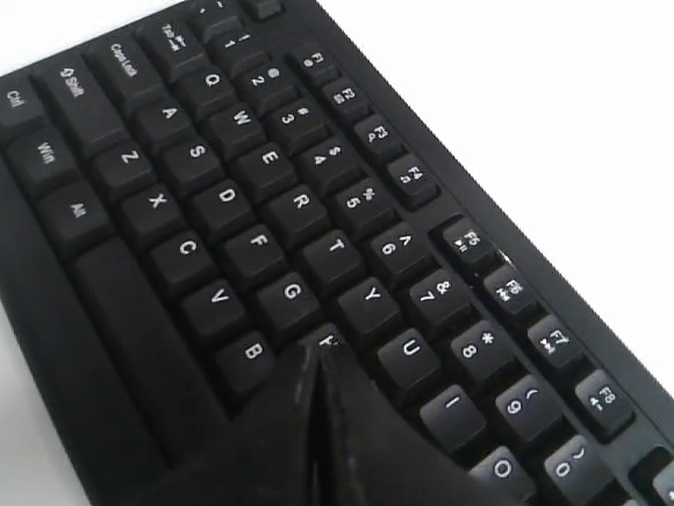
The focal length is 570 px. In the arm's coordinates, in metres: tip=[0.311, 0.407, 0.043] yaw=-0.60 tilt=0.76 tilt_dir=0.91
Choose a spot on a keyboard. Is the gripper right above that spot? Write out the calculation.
Keyboard: at (200, 191)
Going straight down, the gripper lands at: (306, 433)
Gap right in the picture ≈ -0.034 m
Gap up in the picture ≈ 0.073 m
Picture right, in the arm's axes = (cos(yaw), sin(yaw)) = (cos(-0.60), sin(-0.60)) = (0.825, -0.565)
Picture up, in the arm's axes = (-sin(yaw), cos(yaw)) = (0.565, 0.825)
Move = gap right * picture right + gap up * picture up = -0.034 * (0.825, -0.565) + 0.073 * (0.565, 0.825) = (0.013, 0.079) m
Goal = tip + move = (0.311, 0.407) + (0.013, 0.079) = (0.324, 0.486) m
Length of the move = sqrt(0.013^2 + 0.079^2) = 0.080 m
Lined up (within 0.02 m)? 0.080 >= 0.02, so no
